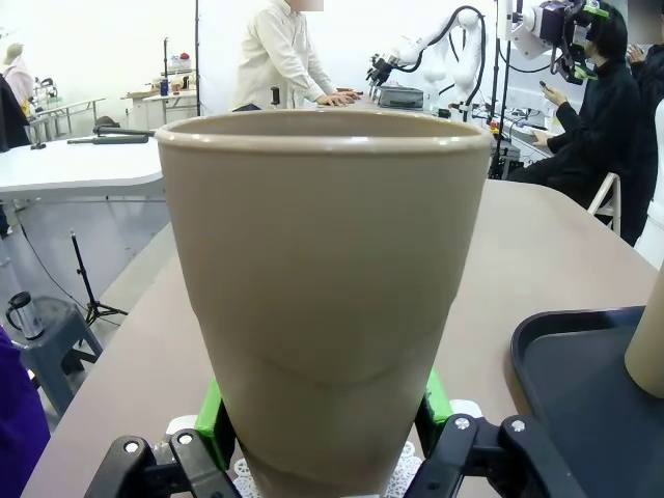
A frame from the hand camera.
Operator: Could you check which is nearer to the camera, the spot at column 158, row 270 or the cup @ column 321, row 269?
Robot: The cup @ column 321, row 269
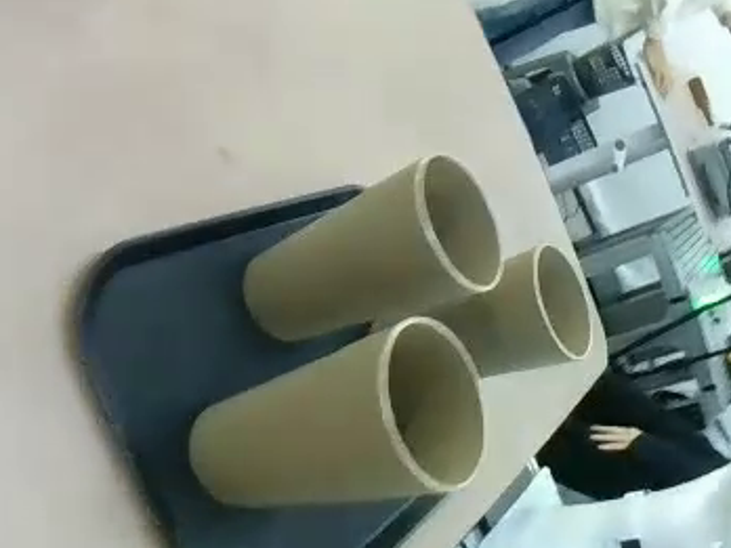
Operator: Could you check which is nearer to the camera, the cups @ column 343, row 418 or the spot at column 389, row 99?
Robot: The cups @ column 343, row 418
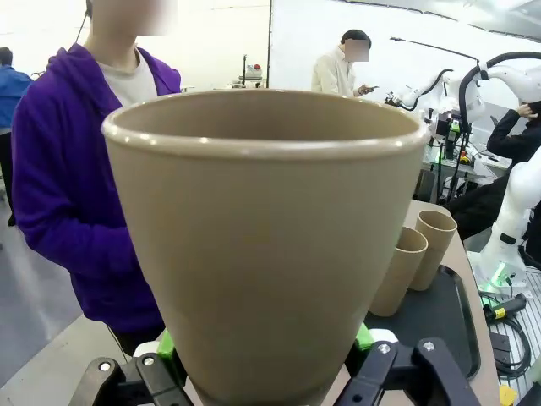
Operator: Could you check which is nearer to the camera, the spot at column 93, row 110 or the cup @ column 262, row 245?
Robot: The cup @ column 262, row 245
